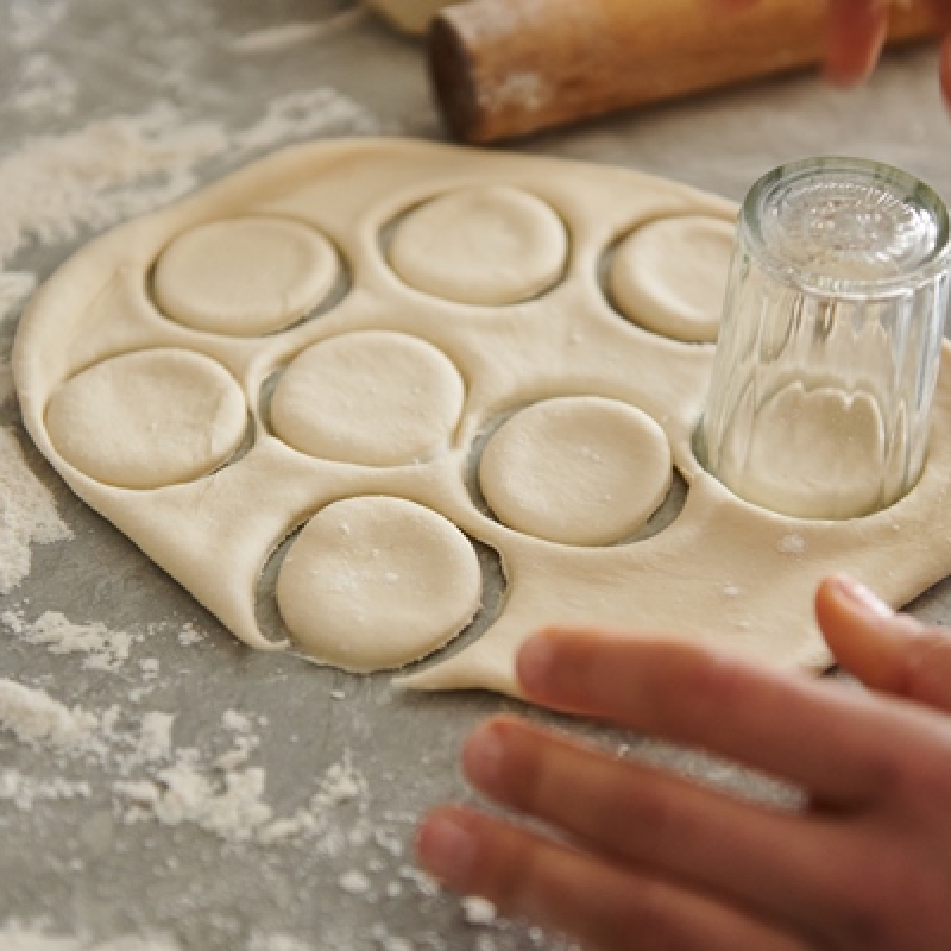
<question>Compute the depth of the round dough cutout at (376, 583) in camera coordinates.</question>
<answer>65.2 centimetres.</answer>
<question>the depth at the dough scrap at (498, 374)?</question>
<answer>71.7 centimetres.</answer>
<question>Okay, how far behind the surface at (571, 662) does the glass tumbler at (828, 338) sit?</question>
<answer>11.4 centimetres.</answer>
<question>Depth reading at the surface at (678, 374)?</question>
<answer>72.2 centimetres.</answer>
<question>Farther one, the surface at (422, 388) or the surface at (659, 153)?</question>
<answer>The surface at (659, 153).</answer>
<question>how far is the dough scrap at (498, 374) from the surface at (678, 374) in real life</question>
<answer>5.7 centimetres.</answer>
